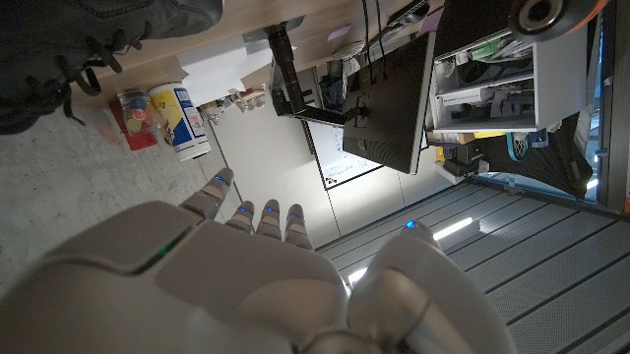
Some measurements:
- how far is it point (411,103) to point (200,14)
Measure in centimeters. No need to be exact. Tell me briefly.
- roughly 60 cm
- In this picture, how far from the camera is point (83,14), in centimeters? No need to be exact. Tell me briefly.
- Somewhere near 15 cm.
- How far from point (319,77) is point (410,180), in centimeters? No need to be exact. Tell me briefly.
- Approximately 170 cm.
- Which is further off, point (200,14) or point (410,180)? Tell me briefly.
- Point (410,180) is the farther one.
- Give the depth of point (422,188) relative to the camera. Measure in centimeters. No need to be exact. Tell me briefly.
- Around 260 cm.
- what is distance of point (411,103) to the camera
Measure in centimeters. No need to be exact. Tell me briefly.
- It's 65 cm away.
- How far into the scene is point (533,286), counting from the camera, in centimeters? No need to be exact. Tell me briefly.
- Approximately 135 cm.
- Along the viewing direction, how far away is point (319,77), in centimeters? No need to be exact. Tell me briefly.
- Its depth is about 142 cm.
